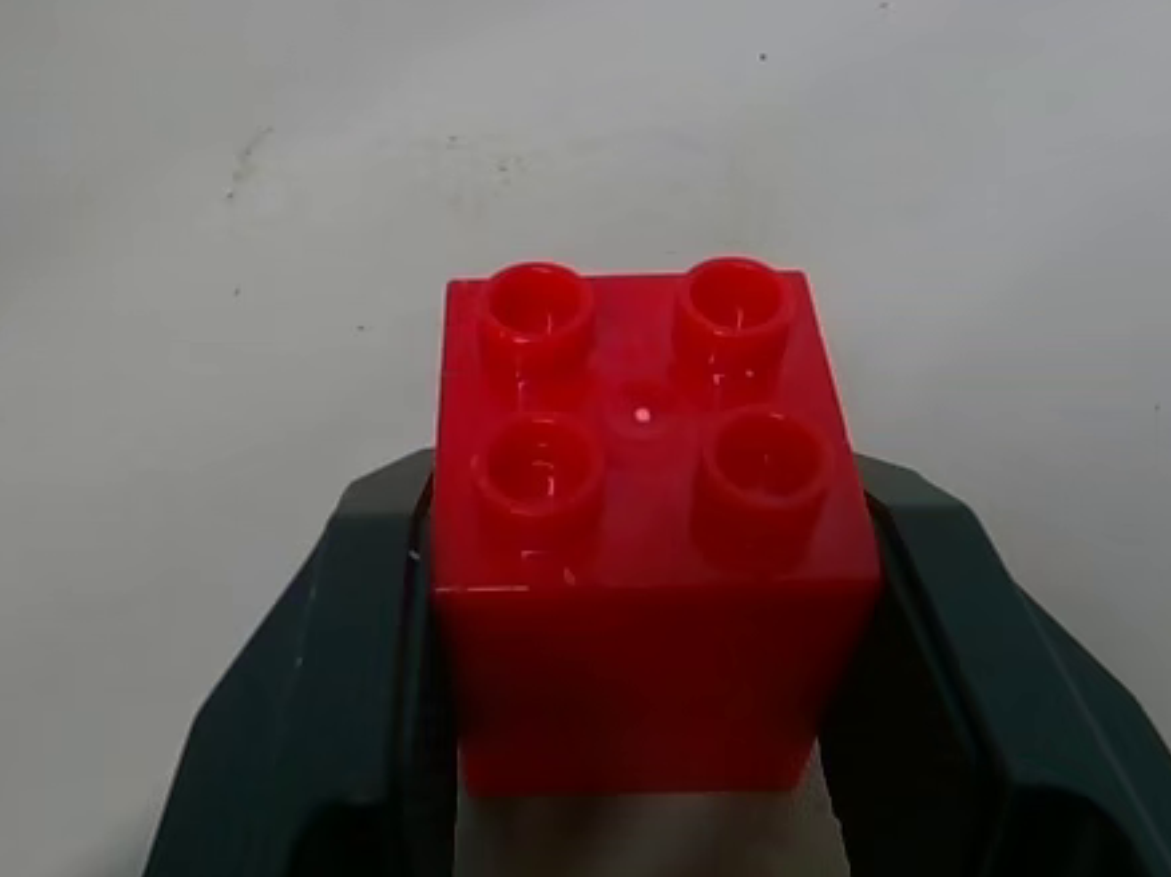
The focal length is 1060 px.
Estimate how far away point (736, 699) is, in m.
0.08
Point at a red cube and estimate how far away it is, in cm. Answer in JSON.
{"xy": [653, 544], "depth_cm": 7.1}
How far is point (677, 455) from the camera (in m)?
0.08
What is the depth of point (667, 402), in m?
0.08
